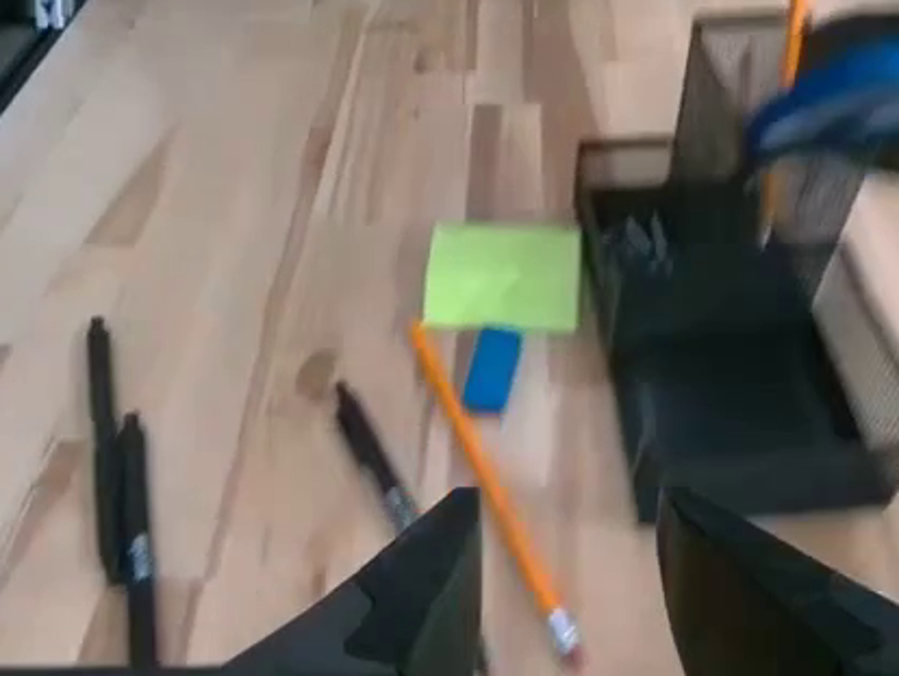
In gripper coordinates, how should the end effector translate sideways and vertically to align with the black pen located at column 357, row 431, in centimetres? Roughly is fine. left: 8 centimetres, then down: 7 centimetres
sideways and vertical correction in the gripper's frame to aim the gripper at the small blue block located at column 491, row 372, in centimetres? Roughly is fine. left: 2 centimetres, then down: 5 centimetres
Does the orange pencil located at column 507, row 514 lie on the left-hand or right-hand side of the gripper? left
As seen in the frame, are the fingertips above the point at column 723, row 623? yes
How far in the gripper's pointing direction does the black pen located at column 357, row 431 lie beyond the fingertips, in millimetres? about 184 millimetres
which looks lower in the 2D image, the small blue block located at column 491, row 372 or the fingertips the fingertips
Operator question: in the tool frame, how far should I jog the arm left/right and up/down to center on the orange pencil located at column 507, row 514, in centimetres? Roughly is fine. left: 1 centimetre, then down: 9 centimetres
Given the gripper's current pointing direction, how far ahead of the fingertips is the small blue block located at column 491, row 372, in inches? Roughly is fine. about 8 inches
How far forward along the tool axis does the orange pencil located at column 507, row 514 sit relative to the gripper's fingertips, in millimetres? about 151 millimetres
